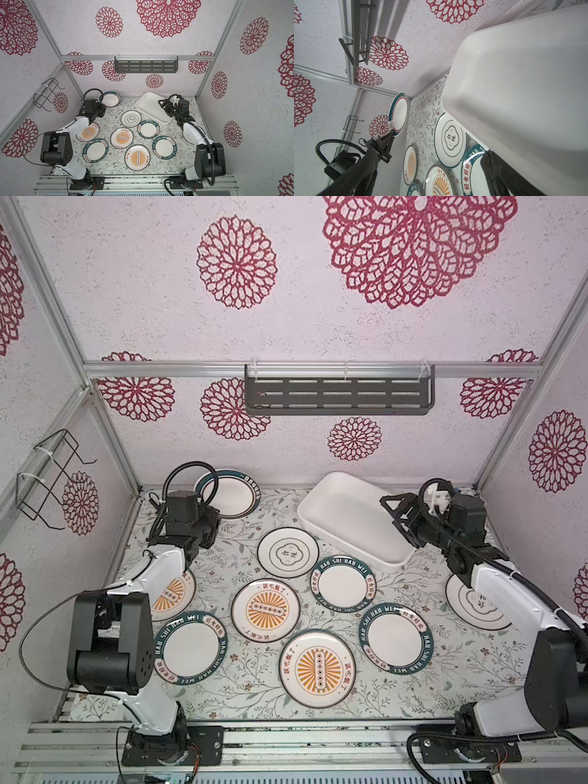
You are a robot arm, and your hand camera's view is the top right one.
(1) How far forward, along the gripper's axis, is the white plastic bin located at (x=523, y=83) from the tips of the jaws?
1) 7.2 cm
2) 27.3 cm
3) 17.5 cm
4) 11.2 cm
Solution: 3) 17.5 cm
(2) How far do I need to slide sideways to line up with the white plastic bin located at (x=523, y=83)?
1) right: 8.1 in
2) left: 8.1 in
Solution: 1) right: 8.1 in
